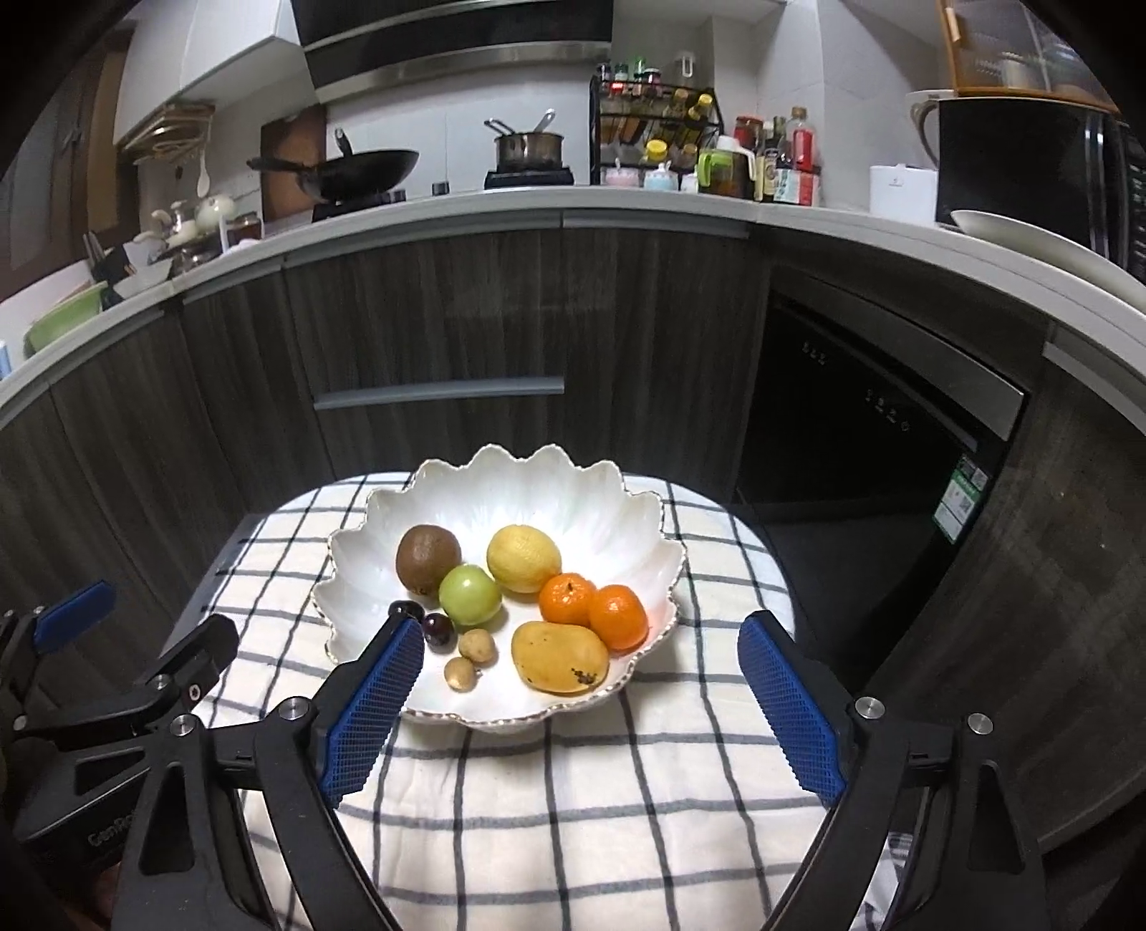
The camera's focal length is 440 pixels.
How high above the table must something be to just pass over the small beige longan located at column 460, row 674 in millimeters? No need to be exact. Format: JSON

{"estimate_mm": 24}

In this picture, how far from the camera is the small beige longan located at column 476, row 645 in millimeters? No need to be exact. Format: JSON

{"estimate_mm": 298}

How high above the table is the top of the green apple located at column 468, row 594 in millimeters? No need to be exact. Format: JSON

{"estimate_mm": 52}

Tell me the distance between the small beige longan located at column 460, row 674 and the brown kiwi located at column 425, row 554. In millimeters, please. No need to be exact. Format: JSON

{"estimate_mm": 102}

